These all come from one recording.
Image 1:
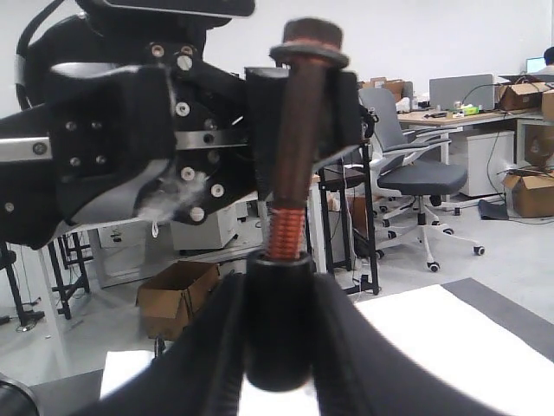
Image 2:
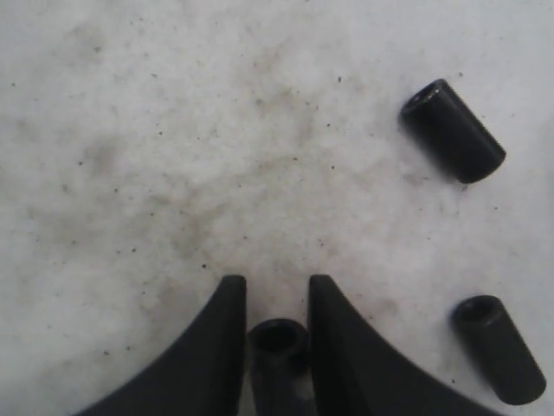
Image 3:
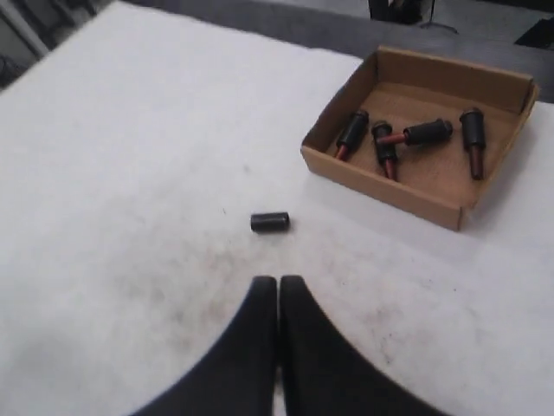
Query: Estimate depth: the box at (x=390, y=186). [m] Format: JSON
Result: {"estimate_m": 0.35}
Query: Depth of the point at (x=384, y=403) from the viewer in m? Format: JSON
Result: {"estimate_m": 0.06}
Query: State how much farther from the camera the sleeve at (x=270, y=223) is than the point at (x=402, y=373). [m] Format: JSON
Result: {"estimate_m": 0.08}
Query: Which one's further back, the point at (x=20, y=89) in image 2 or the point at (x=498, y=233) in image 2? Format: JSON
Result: {"estimate": "point at (x=498, y=233) in image 2"}
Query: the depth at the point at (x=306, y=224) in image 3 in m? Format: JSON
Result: {"estimate_m": 0.39}
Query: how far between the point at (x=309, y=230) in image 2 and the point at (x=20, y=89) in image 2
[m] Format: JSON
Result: {"estimate_m": 0.10}
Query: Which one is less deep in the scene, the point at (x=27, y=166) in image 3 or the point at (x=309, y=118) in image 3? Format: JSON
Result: {"estimate": "point at (x=309, y=118) in image 3"}
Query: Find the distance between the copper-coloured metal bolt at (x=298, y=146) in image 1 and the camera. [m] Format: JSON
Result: {"estimate_m": 0.10}
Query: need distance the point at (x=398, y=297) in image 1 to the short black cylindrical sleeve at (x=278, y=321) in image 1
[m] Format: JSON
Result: {"estimate_m": 0.73}
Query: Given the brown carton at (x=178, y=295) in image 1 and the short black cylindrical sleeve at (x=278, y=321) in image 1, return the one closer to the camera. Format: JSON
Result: {"estimate": "short black cylindrical sleeve"}
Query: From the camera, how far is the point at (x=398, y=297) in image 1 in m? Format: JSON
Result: {"estimate_m": 0.78}
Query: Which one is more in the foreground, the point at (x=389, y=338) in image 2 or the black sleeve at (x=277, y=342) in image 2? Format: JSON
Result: {"estimate": "black sleeve at (x=277, y=342) in image 2"}
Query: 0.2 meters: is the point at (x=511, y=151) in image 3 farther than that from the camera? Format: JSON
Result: {"estimate": true}
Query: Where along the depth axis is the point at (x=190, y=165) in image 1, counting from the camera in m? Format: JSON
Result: {"estimate_m": 0.19}
